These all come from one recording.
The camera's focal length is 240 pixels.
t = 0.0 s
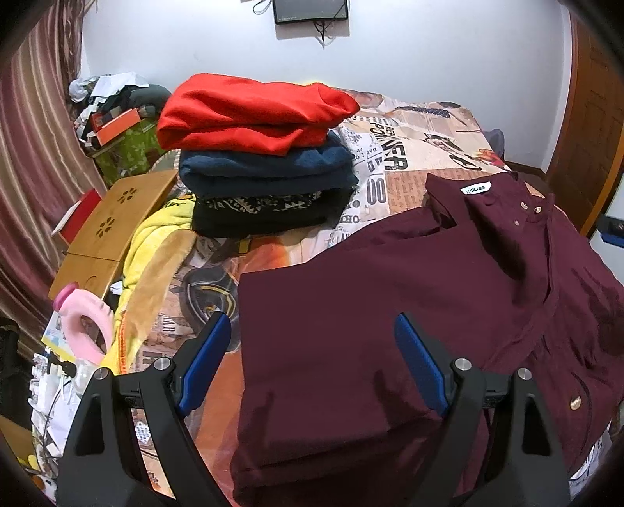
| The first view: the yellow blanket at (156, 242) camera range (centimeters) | 33.0 |
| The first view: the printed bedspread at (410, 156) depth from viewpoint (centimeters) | 37.1 |
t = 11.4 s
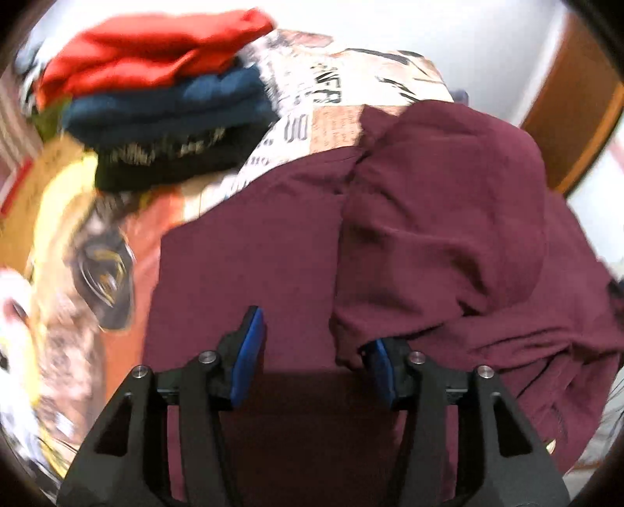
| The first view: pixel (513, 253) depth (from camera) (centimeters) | 19.4 |
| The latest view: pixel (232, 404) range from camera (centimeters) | 6.5 |
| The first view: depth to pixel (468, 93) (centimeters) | 108.9 |
